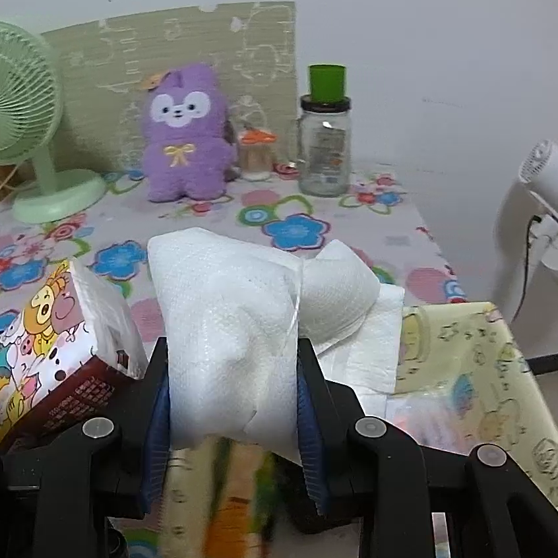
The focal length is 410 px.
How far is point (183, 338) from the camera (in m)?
0.096
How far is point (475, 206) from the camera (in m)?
0.719
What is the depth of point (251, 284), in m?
0.096
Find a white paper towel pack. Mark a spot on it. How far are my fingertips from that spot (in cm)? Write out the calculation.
Where the fingertips would meet: pixel (236, 360), depth ~ 12.9 cm
White paper towel pack: pixel (237, 303), depth ~ 9.3 cm
Forward = object depth - fingertip depth = 9.3 - 12.9 = -3.6 cm
Right of the fingertips ~ 0.0 cm
Down from the fingertips ~ -2.4 cm
Straight-line distance = sqrt(forward**2 + right**2 + down**2) = sqrt((-3.6)**2 + 0.0**2 + (-2.4)**2) = 4.3 cm
